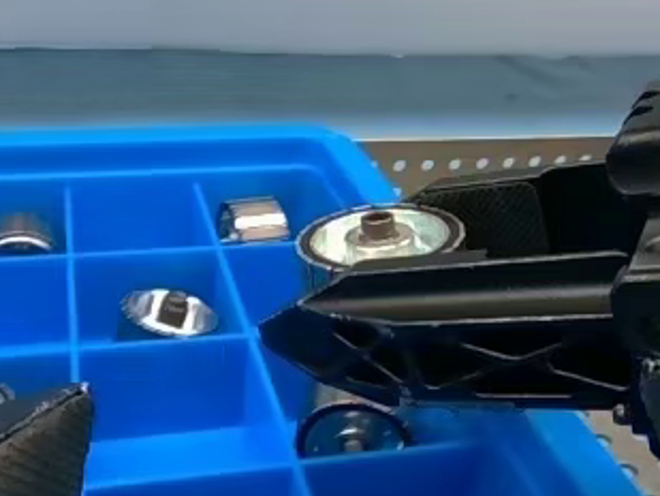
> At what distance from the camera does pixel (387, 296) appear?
~0.157 m
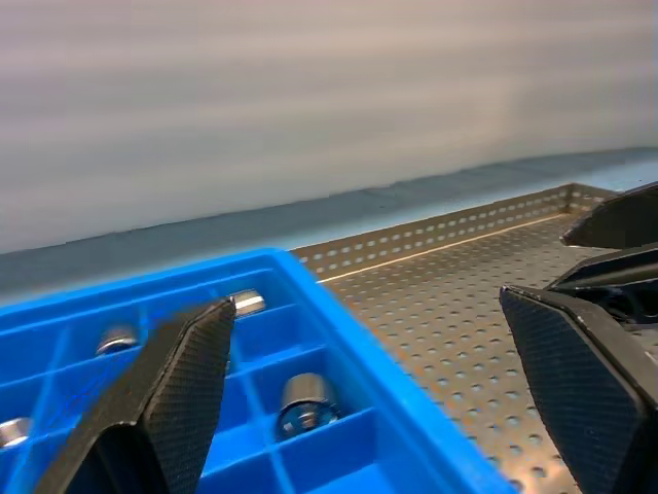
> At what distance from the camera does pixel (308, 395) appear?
~0.202 m
